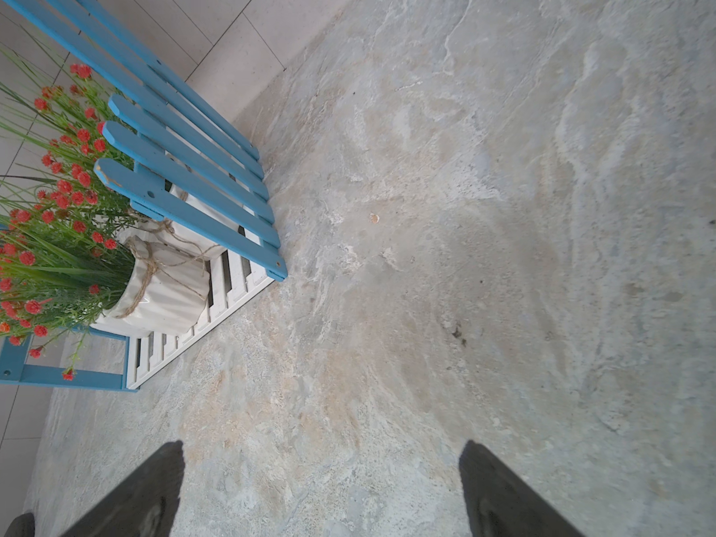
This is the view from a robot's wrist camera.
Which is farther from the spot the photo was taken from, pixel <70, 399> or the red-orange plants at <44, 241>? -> Pixel <70, 399>.
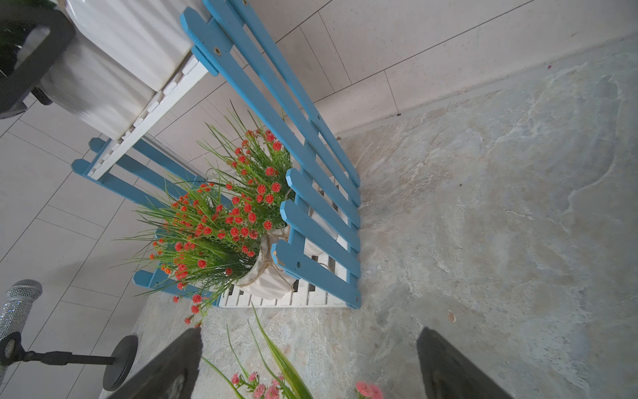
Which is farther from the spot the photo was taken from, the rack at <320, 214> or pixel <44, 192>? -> Pixel <44, 192>.
